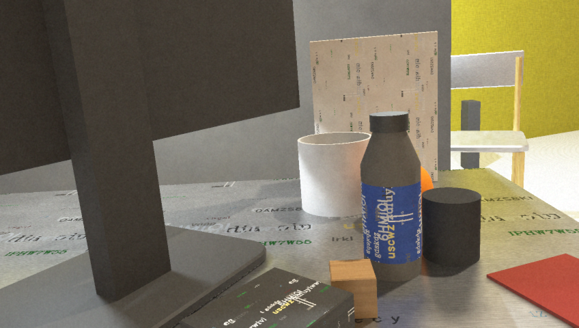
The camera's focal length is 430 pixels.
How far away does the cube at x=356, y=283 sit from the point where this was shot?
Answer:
28.9 centimetres.
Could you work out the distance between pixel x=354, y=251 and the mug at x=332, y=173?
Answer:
11.1 centimetres.
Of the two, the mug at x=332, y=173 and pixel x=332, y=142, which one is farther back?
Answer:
Pixel x=332, y=142.
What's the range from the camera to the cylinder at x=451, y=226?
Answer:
35.2 centimetres.
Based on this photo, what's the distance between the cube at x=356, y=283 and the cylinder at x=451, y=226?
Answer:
11.1 centimetres.
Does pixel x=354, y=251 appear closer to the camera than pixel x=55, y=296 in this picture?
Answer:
No.
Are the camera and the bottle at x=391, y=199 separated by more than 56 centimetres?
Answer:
No.
